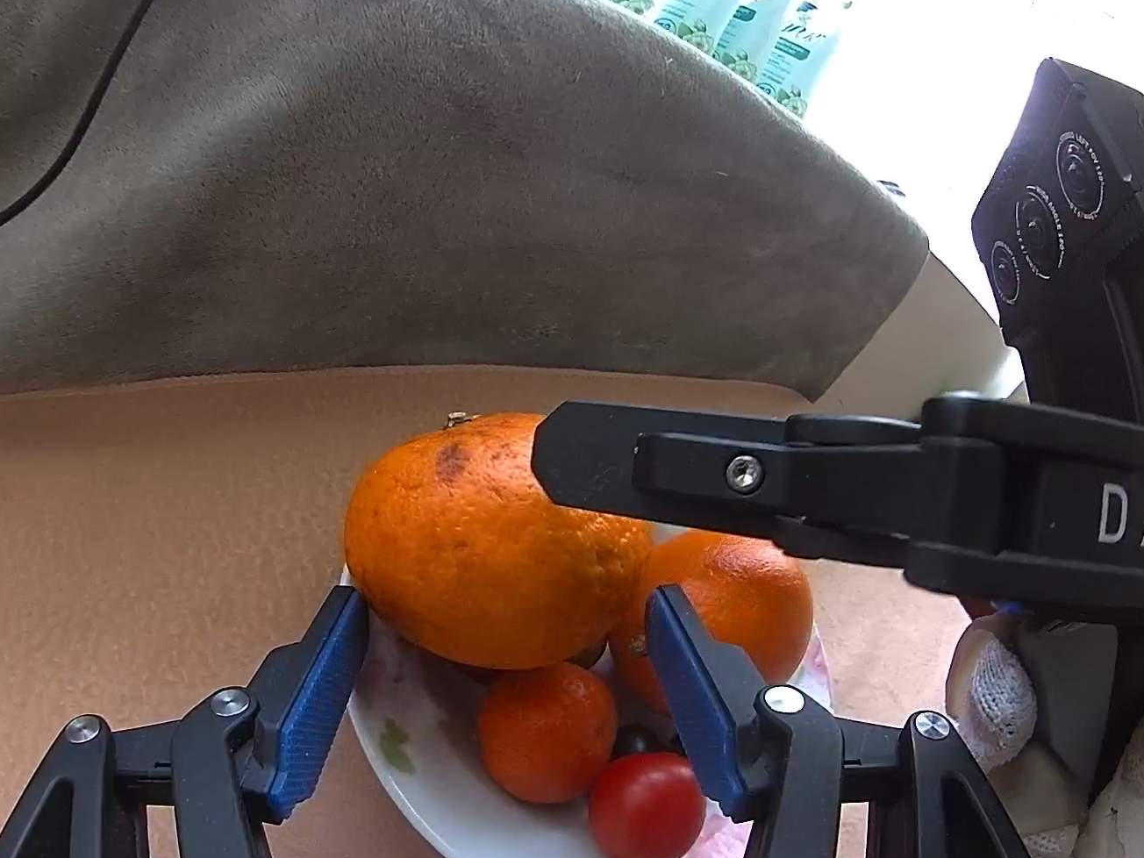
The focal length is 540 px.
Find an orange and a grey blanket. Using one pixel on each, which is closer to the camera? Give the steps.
Orange: pixel (462, 554), depth ~ 10.2 cm
Grey blanket: pixel (365, 142), depth ~ 14.2 cm
Depths: 10.2 < 14.2
Answer: orange
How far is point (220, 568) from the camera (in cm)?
15.4
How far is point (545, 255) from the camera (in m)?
0.21
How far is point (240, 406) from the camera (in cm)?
19.1
